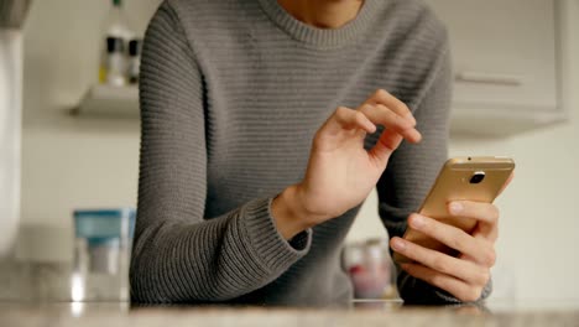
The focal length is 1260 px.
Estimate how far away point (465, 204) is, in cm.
123.0
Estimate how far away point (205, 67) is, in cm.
136.4
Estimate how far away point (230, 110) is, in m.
1.40
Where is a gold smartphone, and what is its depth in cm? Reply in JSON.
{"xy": [459, 188], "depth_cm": 121.1}
